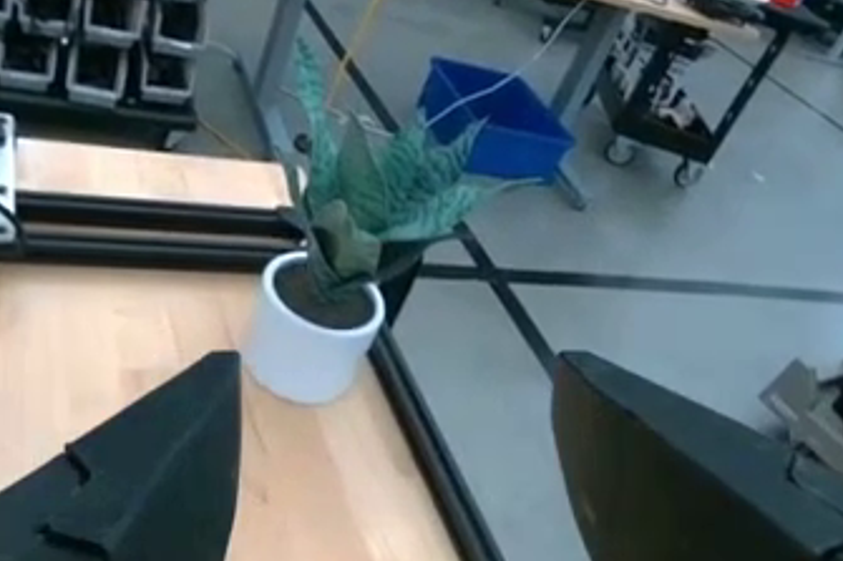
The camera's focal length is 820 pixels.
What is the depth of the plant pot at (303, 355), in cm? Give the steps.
True span ≈ 8.5 cm
Edges: (258, 307), (361, 358)
Span in the image = √((361 − 258)² + (358 − 307)²) = 115 px
Distance from the camera = focal length × true span ÷ span in the image = 820 × 8.5 ÷ 115 = 60.6 cm
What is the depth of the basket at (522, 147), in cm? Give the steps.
True span ≈ 58.0 cm
Edges: (421, 106), (572, 144)
Span in the image = √((572 − 421)² + (144 − 106)²) = 156 px
Distance from the camera = focal length × true span ÷ span in the image = 820 × 58.0 ÷ 156 = 304.9 cm
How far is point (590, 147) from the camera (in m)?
3.466
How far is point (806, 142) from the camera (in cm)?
442.6
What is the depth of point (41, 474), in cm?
7.0
